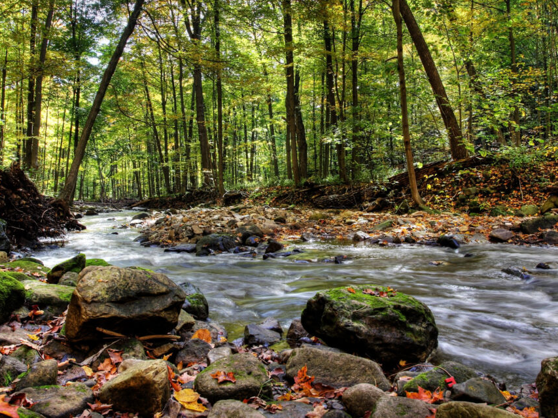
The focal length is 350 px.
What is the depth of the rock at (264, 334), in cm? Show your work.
Edge pixels: (244, 335), (281, 335)
True size ≈ 35.4 cm
Size in pixels = 281 − 244 = 37 px
Distance from the camera = focal length × true size ÷ size in pixels = 350 × 35.4 ÷ 37 = 334.9 cm
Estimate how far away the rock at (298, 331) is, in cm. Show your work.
Edge pixels: (286, 340), (303, 327)
True size ≈ 21.0 cm
Size in pixels = √((303 − 286)² + (340 − 327)²) = 21 px
Distance from the camera = focal length × true size ÷ size in pixels = 350 × 21.0 ÷ 21 = 350.0 cm
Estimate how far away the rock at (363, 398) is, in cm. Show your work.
Edge pixels: (377, 387), (352, 416)
True size ≈ 23.5 cm
Size in pixels = √((377 − 352)² + (416 − 387)²) = 38 px
Distance from the camera = focal length × true size ÷ size in pixels = 350 × 23.5 ÷ 38 = 216.4 cm
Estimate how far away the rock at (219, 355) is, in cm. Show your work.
Edge pixels: (207, 358), (230, 347)
True size ≈ 21.0 cm
Size in pixels = √((230 − 207)² + (358 − 347)²) = 25 px
Distance from the camera = focal length × true size ÷ size in pixels = 350 × 21.0 ÷ 25 = 294.0 cm
